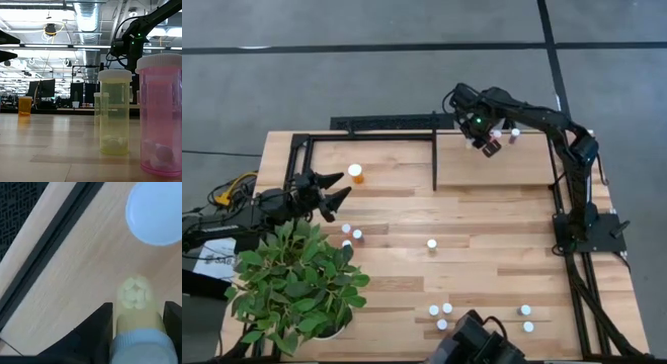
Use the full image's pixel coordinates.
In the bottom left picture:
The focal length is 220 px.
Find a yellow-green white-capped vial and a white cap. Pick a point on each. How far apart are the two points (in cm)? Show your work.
Yellow-green white-capped vial: at (136, 307), depth ≈ 9.7 cm
White cap: at (143, 357), depth ≈ 7.8 cm
Offset in the image plane ≈ 1.5 cm
Depth offset = 9.7 - 7.8 = 1.9 cm
Total distance = sqrt(offset in the image plane^2 + depth offset^2) = sqrt(1.5^2 + 1.9^2) = 2.4 cm
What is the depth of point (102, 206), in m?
0.142
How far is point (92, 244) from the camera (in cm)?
15.1
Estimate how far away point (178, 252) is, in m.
0.141
